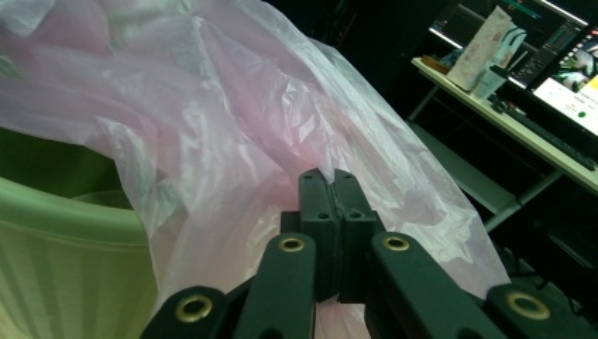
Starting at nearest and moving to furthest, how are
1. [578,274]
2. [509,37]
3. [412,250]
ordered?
[412,250]
[509,37]
[578,274]

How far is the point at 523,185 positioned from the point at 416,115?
2.289 ft

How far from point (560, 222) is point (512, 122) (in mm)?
682

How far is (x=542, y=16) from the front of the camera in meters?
1.38

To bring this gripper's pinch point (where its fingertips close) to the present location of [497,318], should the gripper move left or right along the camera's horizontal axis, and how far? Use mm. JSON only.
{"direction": "right", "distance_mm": 24}

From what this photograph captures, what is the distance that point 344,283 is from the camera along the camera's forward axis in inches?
3.09

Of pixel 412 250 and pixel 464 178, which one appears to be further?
pixel 464 178

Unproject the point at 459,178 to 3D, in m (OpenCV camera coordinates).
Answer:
(0.948, 0.054, 1.802)

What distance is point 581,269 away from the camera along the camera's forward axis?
4.565 feet

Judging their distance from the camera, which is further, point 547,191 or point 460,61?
point 547,191

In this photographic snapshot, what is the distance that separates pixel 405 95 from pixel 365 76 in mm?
245

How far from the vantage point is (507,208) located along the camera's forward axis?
1675mm

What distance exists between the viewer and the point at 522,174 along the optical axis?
166.9 cm

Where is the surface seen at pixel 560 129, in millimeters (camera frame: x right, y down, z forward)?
(1298, -199, 1506)

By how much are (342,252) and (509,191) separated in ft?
6.69

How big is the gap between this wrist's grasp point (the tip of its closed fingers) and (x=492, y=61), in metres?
1.46

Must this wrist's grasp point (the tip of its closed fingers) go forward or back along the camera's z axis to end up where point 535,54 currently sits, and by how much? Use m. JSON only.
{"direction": "forward", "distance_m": 1.318}

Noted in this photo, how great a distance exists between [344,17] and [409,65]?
0.61 m

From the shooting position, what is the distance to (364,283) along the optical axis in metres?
0.08

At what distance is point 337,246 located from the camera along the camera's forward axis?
0.258ft

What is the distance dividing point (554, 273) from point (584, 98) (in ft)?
2.86

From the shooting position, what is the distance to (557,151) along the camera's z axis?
129.8cm

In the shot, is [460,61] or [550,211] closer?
[460,61]

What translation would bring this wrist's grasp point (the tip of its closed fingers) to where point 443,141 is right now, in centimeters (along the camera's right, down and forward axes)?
(88.6, -17.6, 177.1)

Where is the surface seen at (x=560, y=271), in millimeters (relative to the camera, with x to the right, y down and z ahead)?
(1300, 507, 1509)

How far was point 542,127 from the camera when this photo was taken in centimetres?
153.9

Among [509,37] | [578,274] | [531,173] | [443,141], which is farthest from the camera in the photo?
[443,141]
